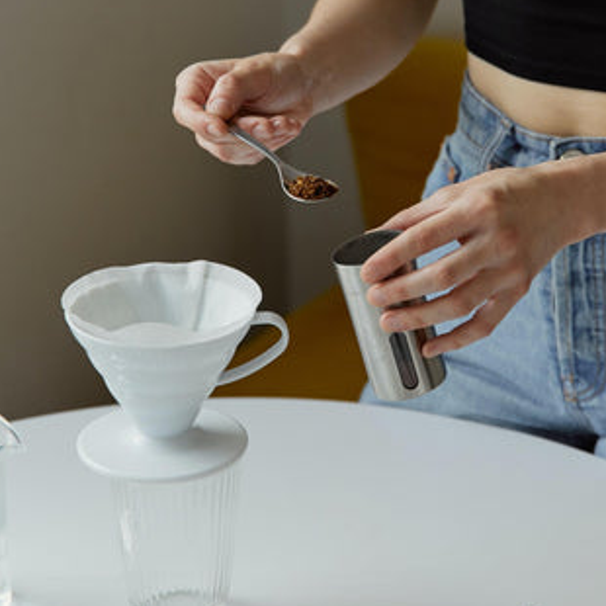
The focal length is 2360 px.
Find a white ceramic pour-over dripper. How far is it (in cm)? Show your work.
Location: (167, 335)
Edges: (75, 337), (286, 335)
Size in pixels = √((286 − 75)² + (337 − 335)²) = 211 px
Physical size ≈ 11.9 cm
Depth = focal length × physical size / size in pixels = 2360 × 11.9 / 211 = 133.1 cm
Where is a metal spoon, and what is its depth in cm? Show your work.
Location: (290, 174)
Edges: (227, 124), (329, 198)
Size in pixels = √((329 − 227)² + (198 − 124)²) = 126 px
Physical size ≈ 7.9 cm
Depth = focal length × physical size / size in pixels = 2360 × 7.9 / 126 = 148.0 cm
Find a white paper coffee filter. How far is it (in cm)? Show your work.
Location: (161, 302)
Edges: (63, 305), (259, 296)
Size in pixels = √((259 − 63)² + (305 − 296)²) = 196 px
Physical size ≈ 11.4 cm
Depth = focal length × physical size / size in pixels = 2360 × 11.4 / 196 = 137.3 cm
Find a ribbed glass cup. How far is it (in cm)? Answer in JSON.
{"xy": [178, 548], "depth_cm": 136.2}
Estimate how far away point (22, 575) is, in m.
1.432
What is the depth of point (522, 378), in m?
1.664
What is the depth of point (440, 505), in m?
1.516
